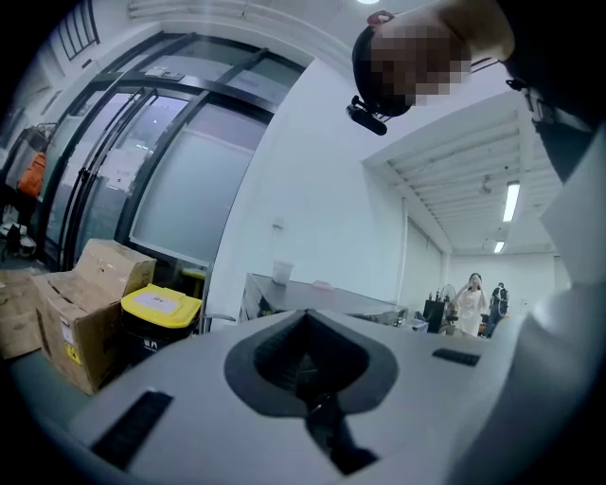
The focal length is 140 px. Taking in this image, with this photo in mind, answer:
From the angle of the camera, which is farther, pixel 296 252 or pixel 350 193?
pixel 350 193

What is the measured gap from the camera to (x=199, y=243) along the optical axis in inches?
42.18

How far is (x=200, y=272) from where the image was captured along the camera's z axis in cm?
134.8

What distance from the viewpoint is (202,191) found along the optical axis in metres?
1.09

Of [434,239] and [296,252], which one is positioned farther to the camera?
[434,239]

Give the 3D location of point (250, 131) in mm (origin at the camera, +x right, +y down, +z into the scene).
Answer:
(-587, -1233, 1307)

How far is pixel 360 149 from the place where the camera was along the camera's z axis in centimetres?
158.8

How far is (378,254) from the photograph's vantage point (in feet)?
5.30

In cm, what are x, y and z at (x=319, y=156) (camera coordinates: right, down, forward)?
(15.9, -82.9, 126.9)

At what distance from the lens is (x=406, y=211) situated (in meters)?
2.00

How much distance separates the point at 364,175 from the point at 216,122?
1794 millimetres

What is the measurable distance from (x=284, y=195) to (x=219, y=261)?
68.2cm

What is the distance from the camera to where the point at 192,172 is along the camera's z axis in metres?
1.04

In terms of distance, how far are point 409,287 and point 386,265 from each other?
1.22 meters

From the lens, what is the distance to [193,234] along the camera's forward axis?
1.05 m

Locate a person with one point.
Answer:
(470, 302)

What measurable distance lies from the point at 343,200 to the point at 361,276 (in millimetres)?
821

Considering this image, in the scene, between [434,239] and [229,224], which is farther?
[434,239]
